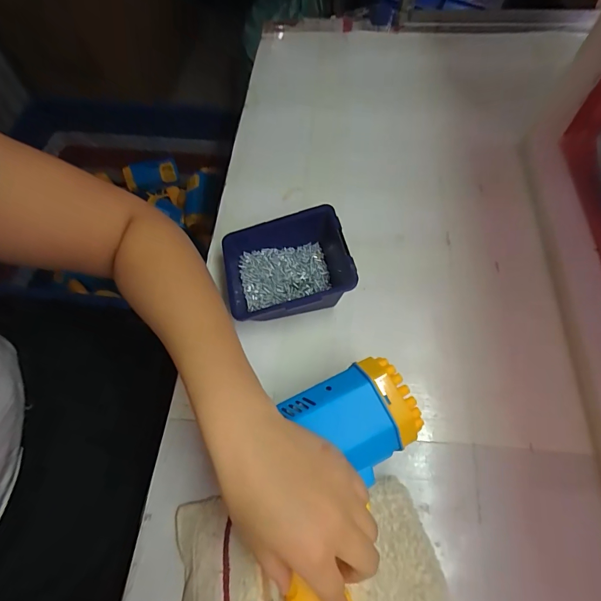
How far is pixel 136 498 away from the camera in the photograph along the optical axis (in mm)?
385

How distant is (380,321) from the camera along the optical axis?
41.2 centimetres

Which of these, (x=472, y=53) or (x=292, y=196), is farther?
(x=472, y=53)

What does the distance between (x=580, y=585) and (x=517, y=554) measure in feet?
0.15

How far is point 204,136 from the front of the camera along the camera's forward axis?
107.2 centimetres

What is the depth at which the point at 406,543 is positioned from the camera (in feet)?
0.93

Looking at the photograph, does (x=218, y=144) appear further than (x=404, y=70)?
Yes

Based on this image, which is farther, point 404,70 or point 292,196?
point 404,70

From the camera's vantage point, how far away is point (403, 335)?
1.332 feet

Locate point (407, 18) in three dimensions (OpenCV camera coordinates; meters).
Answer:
(0.185, -0.486, 0.655)

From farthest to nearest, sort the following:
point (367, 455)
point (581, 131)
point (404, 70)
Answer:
1. point (404, 70)
2. point (581, 131)
3. point (367, 455)

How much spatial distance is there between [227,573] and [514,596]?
216 mm

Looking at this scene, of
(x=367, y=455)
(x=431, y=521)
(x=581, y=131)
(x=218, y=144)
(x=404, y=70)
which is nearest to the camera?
(x=367, y=455)

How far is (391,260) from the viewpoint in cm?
45.5

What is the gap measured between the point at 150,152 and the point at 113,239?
99.1cm

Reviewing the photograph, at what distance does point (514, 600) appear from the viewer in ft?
0.94

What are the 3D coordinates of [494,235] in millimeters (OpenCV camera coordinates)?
(231, -77, 452)

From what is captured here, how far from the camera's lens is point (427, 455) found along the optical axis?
1.100 feet

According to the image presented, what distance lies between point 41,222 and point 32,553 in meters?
0.29

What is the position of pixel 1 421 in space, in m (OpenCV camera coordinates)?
(-0.200, 0.081, 0.255)

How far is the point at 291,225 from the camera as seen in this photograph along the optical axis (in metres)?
0.42

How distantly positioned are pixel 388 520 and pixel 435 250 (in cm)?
29.5

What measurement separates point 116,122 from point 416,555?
1.33 m
